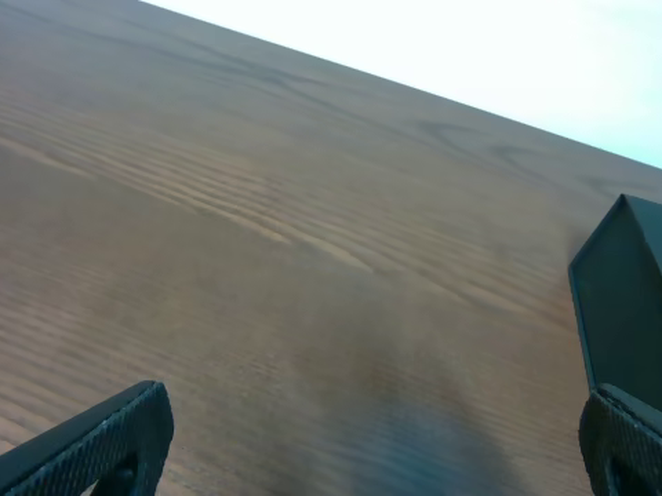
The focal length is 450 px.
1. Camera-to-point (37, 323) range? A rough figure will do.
26 centimeters.
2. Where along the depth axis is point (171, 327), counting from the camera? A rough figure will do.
27 centimeters.
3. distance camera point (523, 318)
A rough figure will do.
31 centimeters.
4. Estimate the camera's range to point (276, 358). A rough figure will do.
26 centimeters.
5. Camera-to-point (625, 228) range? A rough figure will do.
29 centimeters.
